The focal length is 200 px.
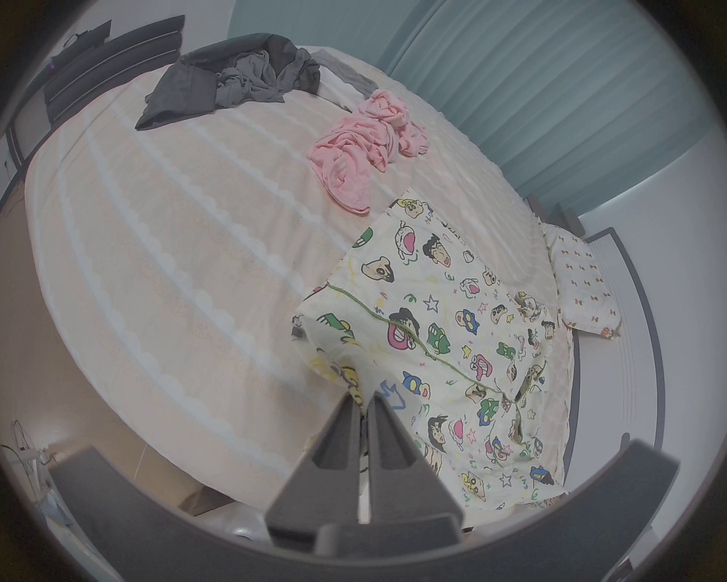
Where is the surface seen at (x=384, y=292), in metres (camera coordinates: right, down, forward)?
(0.025, 0.001, 0.225)

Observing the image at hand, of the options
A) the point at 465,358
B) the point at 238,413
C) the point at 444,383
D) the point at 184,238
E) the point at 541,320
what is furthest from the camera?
the point at 541,320

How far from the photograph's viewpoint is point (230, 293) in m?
0.165

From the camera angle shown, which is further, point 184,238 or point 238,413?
point 184,238

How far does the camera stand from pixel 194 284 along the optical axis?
5.94 inches

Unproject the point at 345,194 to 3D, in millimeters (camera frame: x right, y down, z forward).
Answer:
(-24, -138, 263)

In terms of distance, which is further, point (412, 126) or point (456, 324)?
point (412, 126)

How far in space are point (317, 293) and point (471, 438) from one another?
30.9cm

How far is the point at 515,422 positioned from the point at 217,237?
1.765 ft

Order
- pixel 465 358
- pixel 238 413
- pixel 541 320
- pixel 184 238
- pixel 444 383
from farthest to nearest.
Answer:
pixel 541 320 > pixel 465 358 > pixel 444 383 > pixel 184 238 > pixel 238 413

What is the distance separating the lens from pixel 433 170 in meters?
0.429

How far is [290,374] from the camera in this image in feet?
0.544

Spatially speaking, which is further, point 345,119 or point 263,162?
point 345,119

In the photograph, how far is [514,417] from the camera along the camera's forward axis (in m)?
0.265

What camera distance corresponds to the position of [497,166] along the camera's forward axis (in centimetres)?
85.7

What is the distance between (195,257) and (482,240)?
1.688 feet

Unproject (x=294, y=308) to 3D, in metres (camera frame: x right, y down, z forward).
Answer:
(-0.067, 0.017, 0.188)

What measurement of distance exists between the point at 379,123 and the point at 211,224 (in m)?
0.340

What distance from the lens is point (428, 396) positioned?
0.695ft

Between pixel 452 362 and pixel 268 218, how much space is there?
0.294m

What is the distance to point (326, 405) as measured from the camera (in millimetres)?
170

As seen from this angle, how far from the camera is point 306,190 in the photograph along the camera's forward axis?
9.62 inches

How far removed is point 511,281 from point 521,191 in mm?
1301
